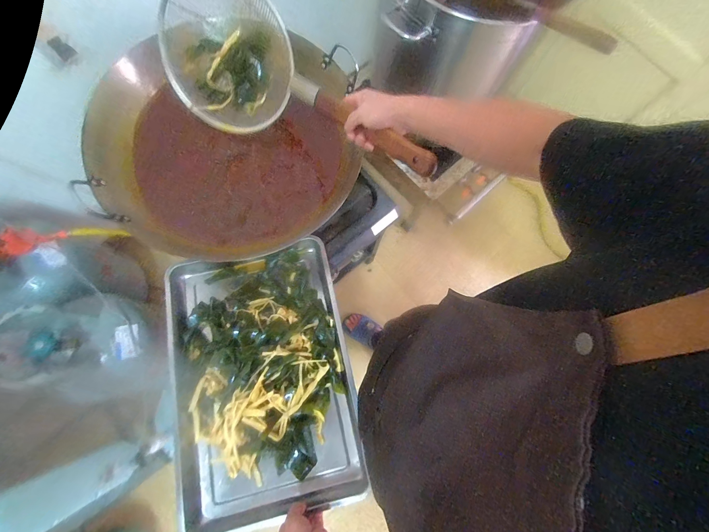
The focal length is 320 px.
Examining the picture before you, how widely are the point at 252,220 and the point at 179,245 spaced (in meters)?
0.167

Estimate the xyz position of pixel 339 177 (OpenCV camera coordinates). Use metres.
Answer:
(-0.037, -0.216, 0.771)

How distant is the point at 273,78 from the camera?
0.776 meters

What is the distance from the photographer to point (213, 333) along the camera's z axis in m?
0.785

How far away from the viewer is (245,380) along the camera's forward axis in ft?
2.333

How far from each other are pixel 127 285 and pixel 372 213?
3.029 feet

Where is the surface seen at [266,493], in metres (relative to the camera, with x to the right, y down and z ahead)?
(-0.199, 0.514, 0.714)

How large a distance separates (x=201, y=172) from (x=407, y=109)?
52.5 cm

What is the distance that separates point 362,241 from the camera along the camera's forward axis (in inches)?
38.21

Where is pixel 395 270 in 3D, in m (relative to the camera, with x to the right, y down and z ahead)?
(0.211, 0.022, 1.618)

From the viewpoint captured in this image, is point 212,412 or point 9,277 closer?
point 212,412

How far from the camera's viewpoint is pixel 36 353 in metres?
0.783

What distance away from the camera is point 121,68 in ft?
2.204

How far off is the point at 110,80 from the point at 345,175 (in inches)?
20.86

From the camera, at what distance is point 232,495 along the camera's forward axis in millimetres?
705

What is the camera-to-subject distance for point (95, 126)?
0.663m

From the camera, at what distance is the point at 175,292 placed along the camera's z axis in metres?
0.813

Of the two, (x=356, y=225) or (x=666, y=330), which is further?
(x=356, y=225)

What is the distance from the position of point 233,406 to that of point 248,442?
0.300 feet

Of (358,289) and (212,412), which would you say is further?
(358,289)

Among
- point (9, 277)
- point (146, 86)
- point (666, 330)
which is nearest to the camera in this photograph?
point (666, 330)

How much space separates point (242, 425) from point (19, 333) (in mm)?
615

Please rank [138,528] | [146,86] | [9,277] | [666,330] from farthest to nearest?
[138,528]
[9,277]
[146,86]
[666,330]
